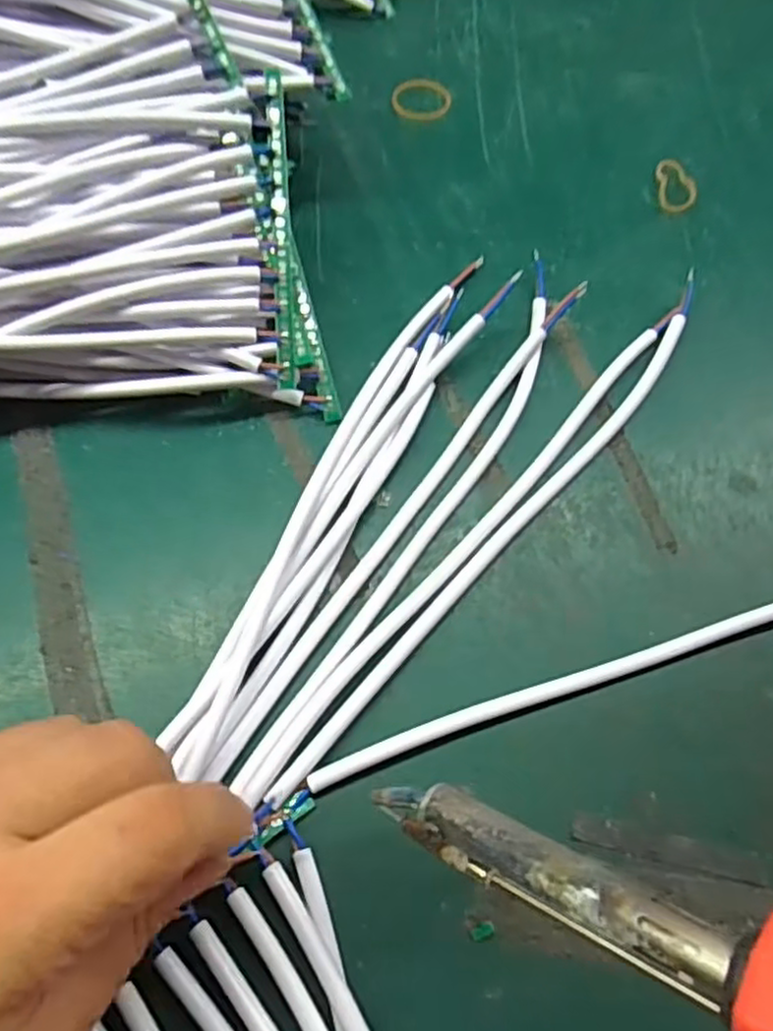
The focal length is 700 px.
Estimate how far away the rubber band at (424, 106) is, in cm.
40.1
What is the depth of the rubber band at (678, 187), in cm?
37.4
